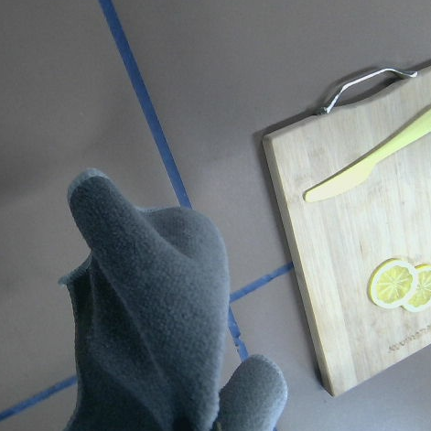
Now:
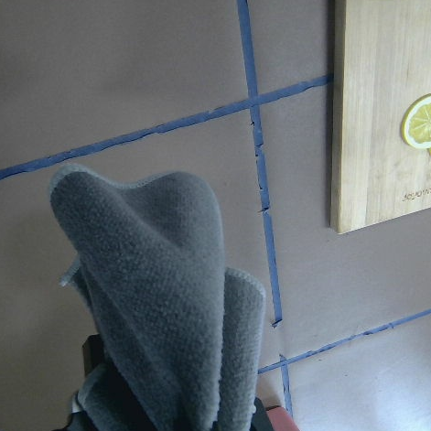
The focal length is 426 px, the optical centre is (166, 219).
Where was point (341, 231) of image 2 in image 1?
[336, 394]
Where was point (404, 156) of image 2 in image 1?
[379, 316]
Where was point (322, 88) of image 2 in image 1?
[285, 275]
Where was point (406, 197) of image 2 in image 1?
[391, 348]
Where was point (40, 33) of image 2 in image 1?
[13, 296]
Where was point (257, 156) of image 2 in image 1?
[237, 346]
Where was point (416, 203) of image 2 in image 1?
[403, 351]
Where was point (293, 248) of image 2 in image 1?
[292, 416]
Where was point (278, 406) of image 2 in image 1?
out of view
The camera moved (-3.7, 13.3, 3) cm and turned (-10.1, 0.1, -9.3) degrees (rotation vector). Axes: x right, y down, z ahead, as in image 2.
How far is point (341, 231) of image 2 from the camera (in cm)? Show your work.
Same point in image 1: (336, 394)
Lens distortion: small
Without the rotation = (336, 394) rotated by (10.1, -0.1, 9.3) degrees = (302, 335)
Parallax in y = 335 - 231 = 104 px
Pixels from centre = 335 - 219 = 116 px
Depth = (focal length × move down - pixels from centre × move ahead) / parallax = (426 × 13.3 - 116 × 3) / 104 = (5665.8 - 348) / 104 = 5317.8 / 104 = 51.1 cm
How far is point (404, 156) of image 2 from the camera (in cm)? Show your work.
Same point in image 1: (379, 316)
Lens distortion: small
Without the rotation = (379, 316) rotated by (10.1, -0.1, 9.3) degrees = (360, 271)
Parallax in y = 271 - 156 = 115 px
Pixels from centre = 271 - 219 = 52 px
Depth = (focal length × move down - pixels from centre × move ahead) / parallax = (426 × 13.3 - 52 × 3) / 115 = (5665.8 - 156) / 115 = 5509.8 / 115 = 47.9 cm
